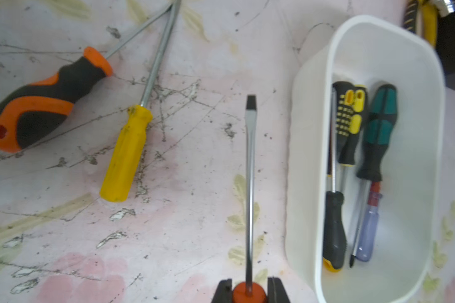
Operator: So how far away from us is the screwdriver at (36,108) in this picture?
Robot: 124 mm
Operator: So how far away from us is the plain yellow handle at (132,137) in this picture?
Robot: 152 mm
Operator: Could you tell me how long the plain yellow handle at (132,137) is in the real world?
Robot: 67 mm
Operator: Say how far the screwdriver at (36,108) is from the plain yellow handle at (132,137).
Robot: 51 mm
